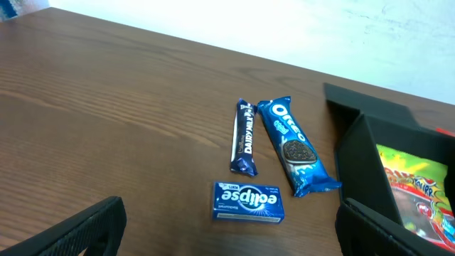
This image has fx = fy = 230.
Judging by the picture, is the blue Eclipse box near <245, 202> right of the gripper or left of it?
right

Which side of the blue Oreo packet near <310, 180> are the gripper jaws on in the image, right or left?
left

